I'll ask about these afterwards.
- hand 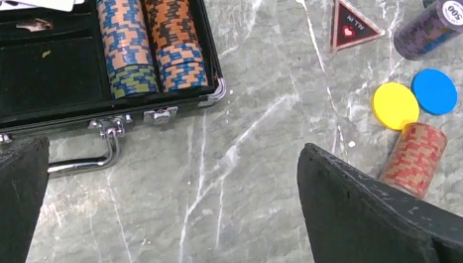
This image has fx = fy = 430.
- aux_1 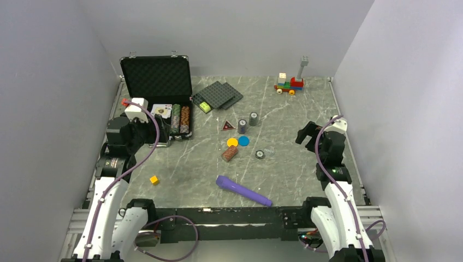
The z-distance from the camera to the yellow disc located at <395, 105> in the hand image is 17.7 in.
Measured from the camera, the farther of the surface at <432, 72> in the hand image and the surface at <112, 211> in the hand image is the surface at <432, 72> in the hand image.
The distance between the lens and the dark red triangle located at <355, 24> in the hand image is 18.2 in.
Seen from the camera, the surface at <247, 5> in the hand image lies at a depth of 17.3 in.
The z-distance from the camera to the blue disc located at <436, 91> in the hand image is 18.3 in.
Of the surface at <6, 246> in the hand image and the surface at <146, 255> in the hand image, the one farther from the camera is the surface at <146, 255> in the hand image.
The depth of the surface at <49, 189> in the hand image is 13.7 in.
